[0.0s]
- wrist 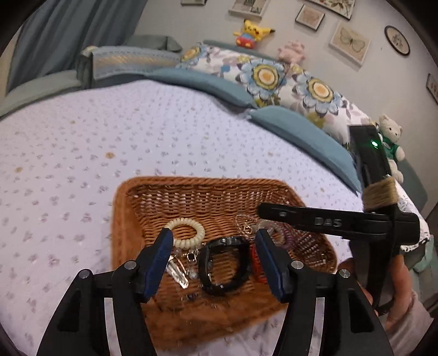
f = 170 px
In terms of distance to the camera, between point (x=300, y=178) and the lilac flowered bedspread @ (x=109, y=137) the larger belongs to point (x=300, y=178).
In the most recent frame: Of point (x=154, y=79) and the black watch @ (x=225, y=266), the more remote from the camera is point (x=154, y=79).
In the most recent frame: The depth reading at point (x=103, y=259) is 15.6 centimetres.
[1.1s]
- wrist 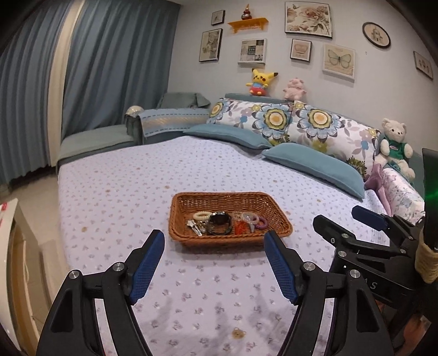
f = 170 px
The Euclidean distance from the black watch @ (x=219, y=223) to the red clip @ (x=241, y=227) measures 5.8 centimetres.
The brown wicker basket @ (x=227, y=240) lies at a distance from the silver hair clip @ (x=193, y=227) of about 11.7 centimetres.
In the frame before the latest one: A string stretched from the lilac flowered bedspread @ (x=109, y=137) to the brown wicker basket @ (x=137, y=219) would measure 25.5 centimetres.
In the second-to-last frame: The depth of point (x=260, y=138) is 61.7 centimetres.
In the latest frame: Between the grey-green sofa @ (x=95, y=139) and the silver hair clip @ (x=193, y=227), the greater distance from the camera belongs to the grey-green sofa.
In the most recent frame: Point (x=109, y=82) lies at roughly 155.8 centimetres from the camera.
